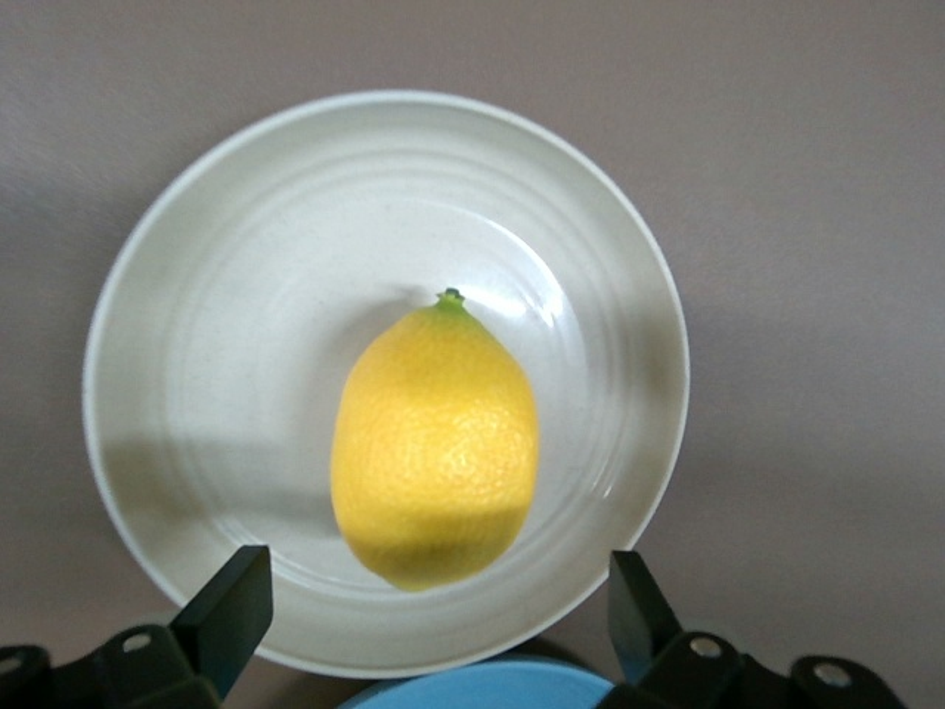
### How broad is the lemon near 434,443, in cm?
7.0 cm

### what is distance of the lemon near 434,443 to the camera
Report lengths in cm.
15.5 cm

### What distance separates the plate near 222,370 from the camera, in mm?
188 mm

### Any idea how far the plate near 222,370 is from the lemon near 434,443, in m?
0.082 m

